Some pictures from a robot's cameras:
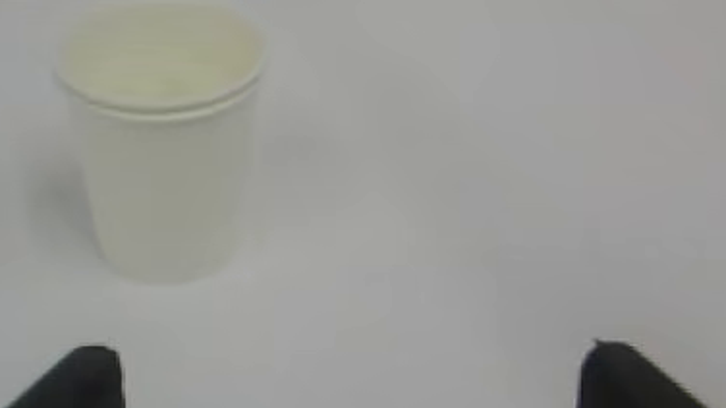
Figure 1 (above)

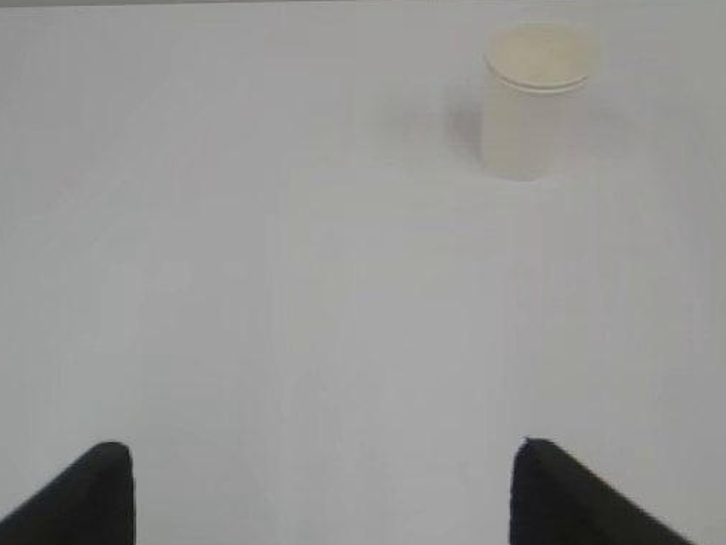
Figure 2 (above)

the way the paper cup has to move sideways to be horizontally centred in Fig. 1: right.
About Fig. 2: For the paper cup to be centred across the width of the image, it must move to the left.
